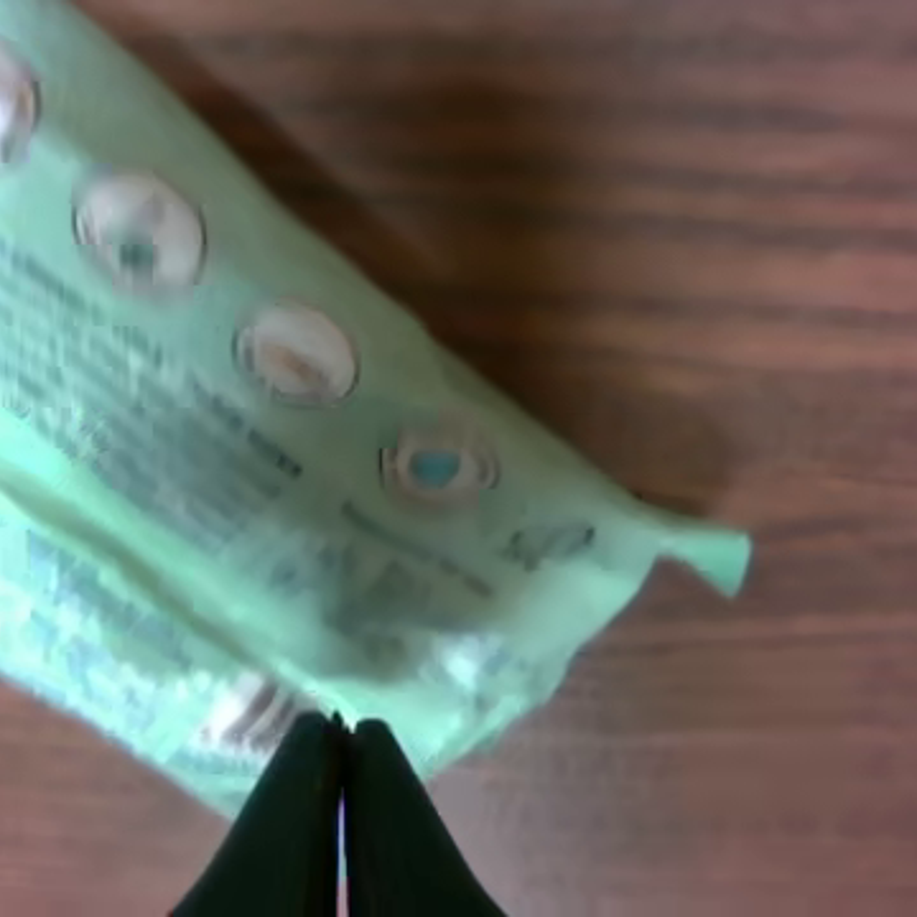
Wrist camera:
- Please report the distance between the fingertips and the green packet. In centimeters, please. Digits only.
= 3.8
